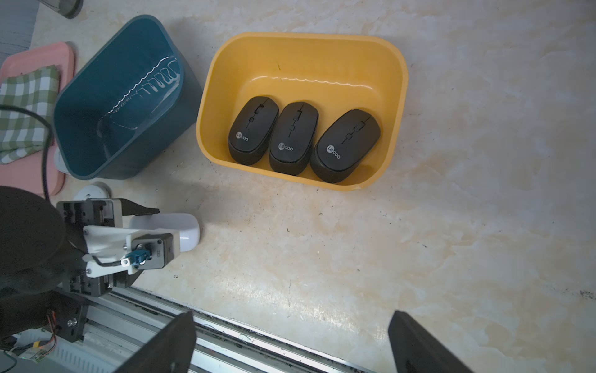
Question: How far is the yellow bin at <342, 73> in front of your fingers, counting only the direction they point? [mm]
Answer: 259mm.

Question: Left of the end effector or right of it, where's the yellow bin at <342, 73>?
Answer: Confirmed: right.

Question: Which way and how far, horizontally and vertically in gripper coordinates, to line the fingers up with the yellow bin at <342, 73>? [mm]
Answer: It's 63mm to the right and 99mm up in the gripper's frame.

